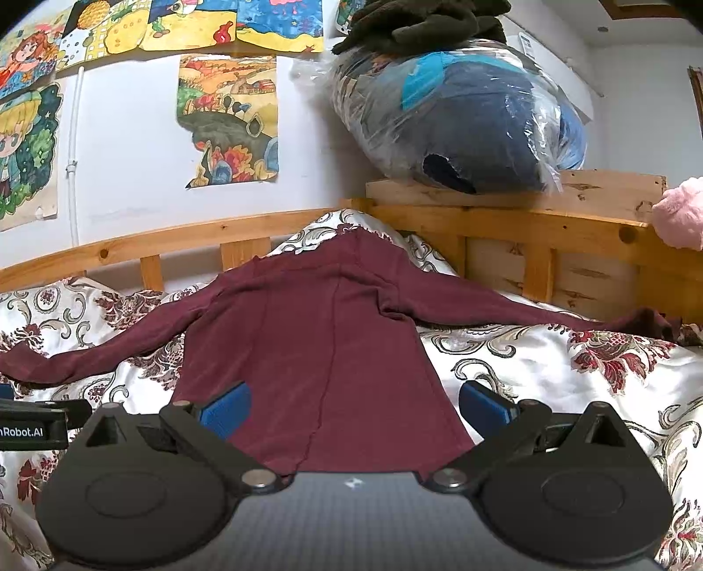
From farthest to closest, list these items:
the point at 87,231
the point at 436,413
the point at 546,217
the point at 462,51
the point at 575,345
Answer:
1. the point at 87,231
2. the point at 462,51
3. the point at 546,217
4. the point at 436,413
5. the point at 575,345

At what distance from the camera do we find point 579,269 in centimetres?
39.9

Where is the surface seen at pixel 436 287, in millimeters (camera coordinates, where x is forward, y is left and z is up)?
(509, -127, 29)

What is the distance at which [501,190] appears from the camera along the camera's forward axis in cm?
42.0

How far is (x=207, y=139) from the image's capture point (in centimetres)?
65.0

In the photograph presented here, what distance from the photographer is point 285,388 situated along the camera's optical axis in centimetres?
36.6

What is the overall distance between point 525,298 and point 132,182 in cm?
84.2

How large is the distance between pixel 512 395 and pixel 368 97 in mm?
601

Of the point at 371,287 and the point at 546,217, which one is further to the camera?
the point at 371,287

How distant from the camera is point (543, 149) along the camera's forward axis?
32.8 centimetres

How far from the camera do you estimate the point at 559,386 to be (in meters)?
0.245

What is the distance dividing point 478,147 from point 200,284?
1.896 feet

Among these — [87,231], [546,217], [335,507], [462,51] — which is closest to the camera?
[335,507]

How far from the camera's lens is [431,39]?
47.6 centimetres

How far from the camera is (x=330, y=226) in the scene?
657 mm

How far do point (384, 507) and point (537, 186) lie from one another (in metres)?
0.435

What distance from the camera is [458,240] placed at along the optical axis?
0.574 metres

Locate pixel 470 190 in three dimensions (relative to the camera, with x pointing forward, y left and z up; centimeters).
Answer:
(46.4, -17.8, 17.9)

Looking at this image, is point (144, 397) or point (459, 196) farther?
point (459, 196)

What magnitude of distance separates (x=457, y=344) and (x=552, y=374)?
12.5 cm

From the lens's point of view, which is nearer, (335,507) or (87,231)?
(335,507)

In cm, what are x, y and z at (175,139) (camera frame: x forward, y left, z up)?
(61.2, 42.7, 39.3)

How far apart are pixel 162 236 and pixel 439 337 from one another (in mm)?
590
